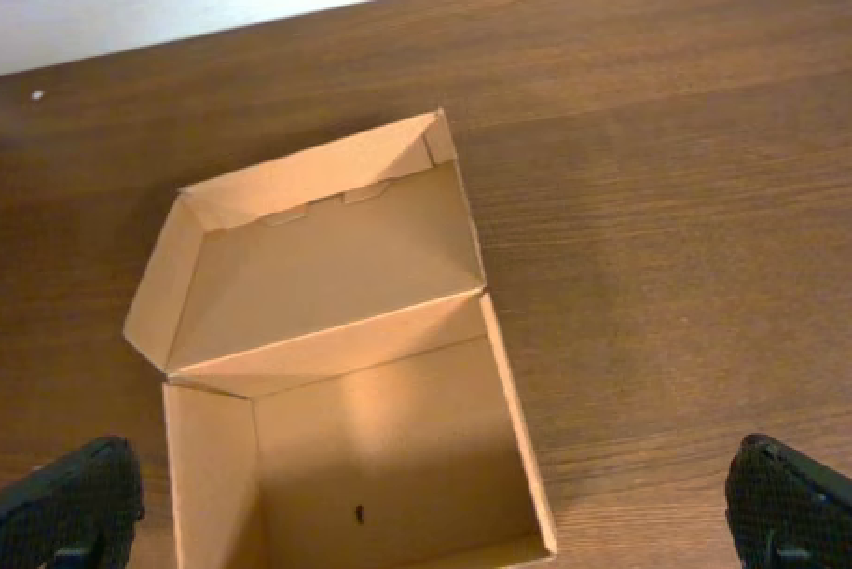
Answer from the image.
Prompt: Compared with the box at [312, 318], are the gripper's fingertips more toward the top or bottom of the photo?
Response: bottom

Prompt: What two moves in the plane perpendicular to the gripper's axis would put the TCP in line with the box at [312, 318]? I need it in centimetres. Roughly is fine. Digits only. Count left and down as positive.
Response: (7, 12)

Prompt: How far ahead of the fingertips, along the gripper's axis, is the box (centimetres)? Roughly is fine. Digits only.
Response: 23

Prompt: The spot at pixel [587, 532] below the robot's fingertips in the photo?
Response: yes

